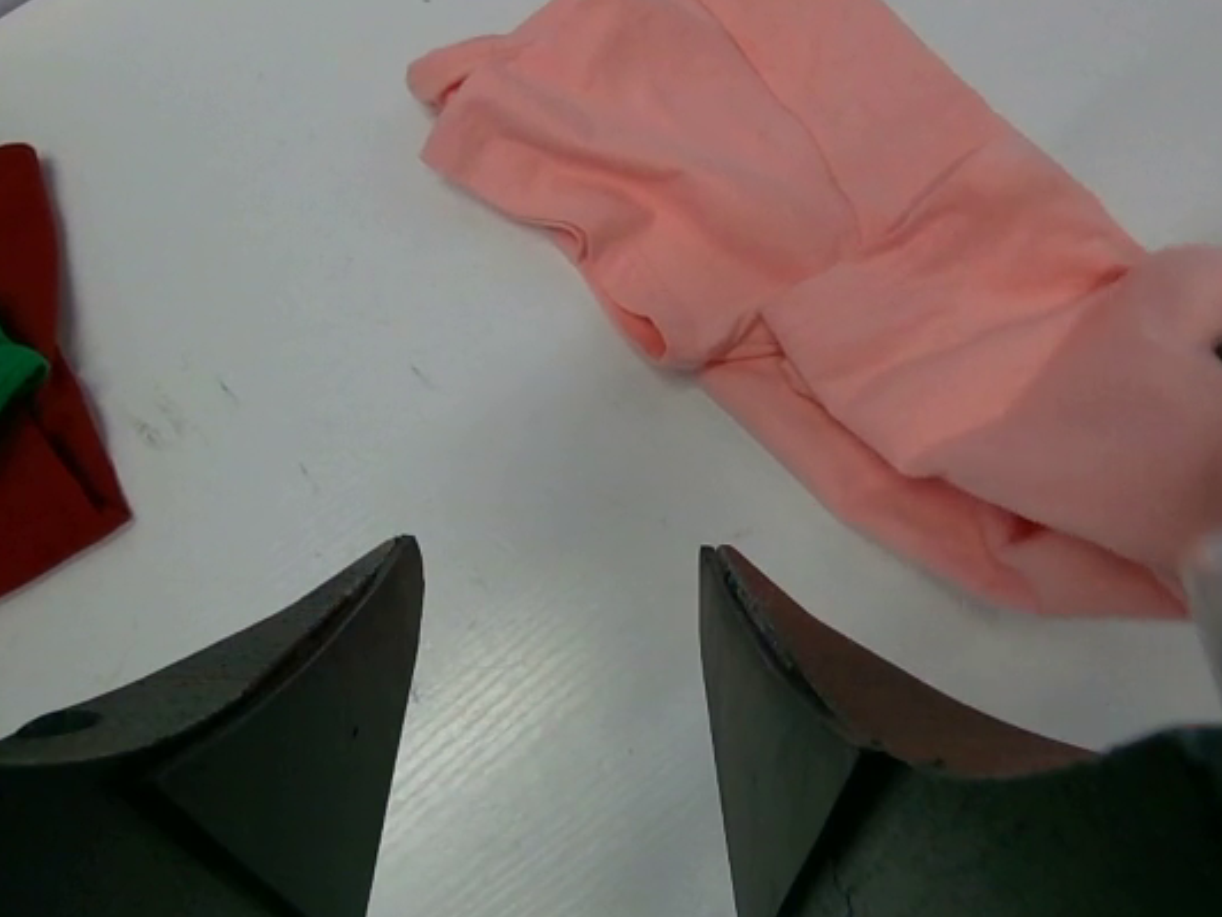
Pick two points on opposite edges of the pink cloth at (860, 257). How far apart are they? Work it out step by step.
Real size ≈ 18.0 cm
Opposite edges: (752, 428), (968, 89)
Apparent size = √((968 - 752)² + (428 - 89)²) = 402 px
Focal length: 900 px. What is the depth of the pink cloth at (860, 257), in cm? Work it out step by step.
Distance from the camera = focal length × real size / apparent size = 900 × 18.0 / 402 = 40.3 cm
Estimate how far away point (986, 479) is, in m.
0.311
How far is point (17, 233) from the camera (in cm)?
40.9
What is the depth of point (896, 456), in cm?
33.6
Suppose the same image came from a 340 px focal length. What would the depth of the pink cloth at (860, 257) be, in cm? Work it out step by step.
Distance from the camera = focal length × real size / apparent size = 340 × 18.0 / 402 = 15.2 cm
